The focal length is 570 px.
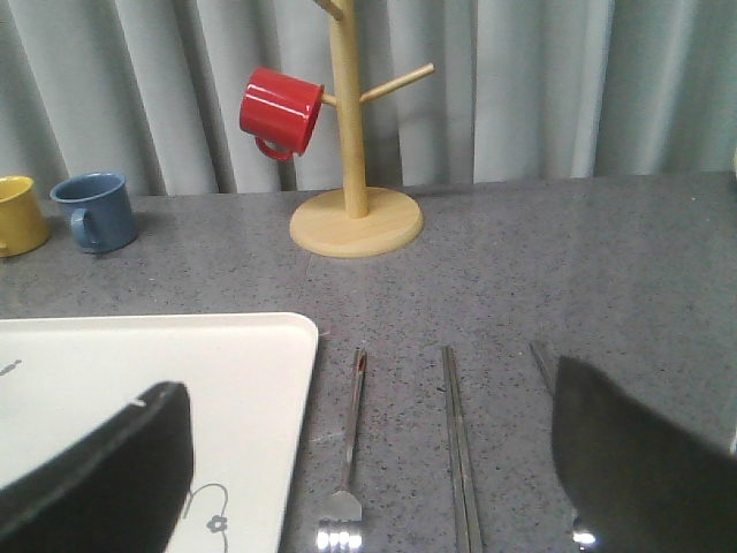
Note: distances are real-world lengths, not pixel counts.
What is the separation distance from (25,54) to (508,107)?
0.570m

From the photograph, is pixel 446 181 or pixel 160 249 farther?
pixel 446 181

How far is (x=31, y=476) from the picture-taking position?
0.080 meters

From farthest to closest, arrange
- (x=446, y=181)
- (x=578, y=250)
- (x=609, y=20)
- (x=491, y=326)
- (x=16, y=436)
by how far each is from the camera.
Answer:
(x=446, y=181) > (x=609, y=20) > (x=578, y=250) > (x=491, y=326) > (x=16, y=436)

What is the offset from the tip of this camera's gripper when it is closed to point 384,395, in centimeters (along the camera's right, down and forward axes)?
(1.1, 6.4, 29.5)

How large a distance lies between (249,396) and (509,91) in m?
0.449

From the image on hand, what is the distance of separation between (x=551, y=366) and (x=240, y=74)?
18.76 inches

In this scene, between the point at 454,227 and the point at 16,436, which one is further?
the point at 454,227

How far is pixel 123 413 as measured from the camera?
3.87 inches

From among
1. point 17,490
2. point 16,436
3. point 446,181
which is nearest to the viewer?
point 17,490

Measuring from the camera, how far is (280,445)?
378mm

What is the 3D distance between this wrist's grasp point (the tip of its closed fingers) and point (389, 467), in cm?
26.1

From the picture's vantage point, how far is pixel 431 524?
0.325 metres

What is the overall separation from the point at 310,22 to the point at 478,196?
0.906ft

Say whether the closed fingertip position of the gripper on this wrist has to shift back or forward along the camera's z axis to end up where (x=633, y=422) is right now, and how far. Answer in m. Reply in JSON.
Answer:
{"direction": "back", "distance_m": 0.027}

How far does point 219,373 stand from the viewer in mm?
440

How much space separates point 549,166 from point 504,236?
0.566 ft

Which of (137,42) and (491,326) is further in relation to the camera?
(137,42)

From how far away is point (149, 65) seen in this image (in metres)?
0.654

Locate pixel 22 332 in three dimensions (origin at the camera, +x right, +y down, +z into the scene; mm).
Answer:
(-298, 60, 498)

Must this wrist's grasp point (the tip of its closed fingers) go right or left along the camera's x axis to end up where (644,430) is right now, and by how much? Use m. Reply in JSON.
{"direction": "right", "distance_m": 0.040}

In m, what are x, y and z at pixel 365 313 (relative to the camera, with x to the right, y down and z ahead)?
(0.000, 0.044, 0.495)

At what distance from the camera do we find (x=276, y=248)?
60.3 cm

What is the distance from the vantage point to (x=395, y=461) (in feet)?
1.188

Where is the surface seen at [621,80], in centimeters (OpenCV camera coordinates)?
(29.6, -21.1, 66.1)

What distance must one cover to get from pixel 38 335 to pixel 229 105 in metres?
0.336

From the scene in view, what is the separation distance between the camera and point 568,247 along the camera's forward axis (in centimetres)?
56.7
